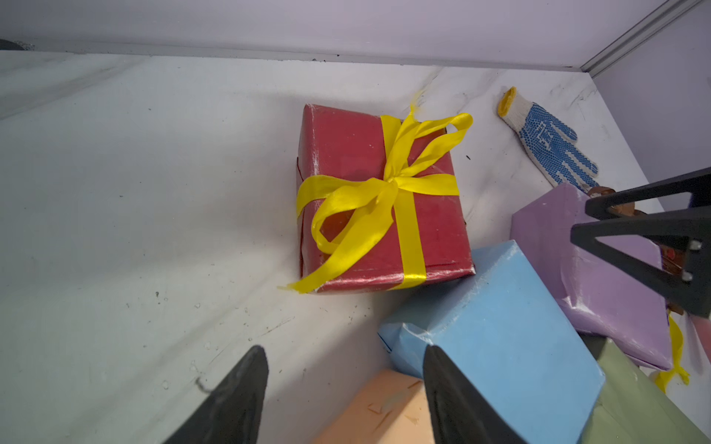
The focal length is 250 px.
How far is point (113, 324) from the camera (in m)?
0.182
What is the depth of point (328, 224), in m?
0.171
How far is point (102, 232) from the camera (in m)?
0.195
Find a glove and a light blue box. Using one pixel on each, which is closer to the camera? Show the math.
Glove: pixel (546, 142), depth: about 39.7 cm
Light blue box: pixel (492, 330), depth: about 18.7 cm
Comparison: 18.7 < 39.7
Closer to the camera: light blue box
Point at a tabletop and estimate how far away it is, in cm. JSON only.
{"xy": [153, 192], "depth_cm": 21.5}
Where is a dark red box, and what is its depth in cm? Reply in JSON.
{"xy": [342, 150], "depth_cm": 19.3}
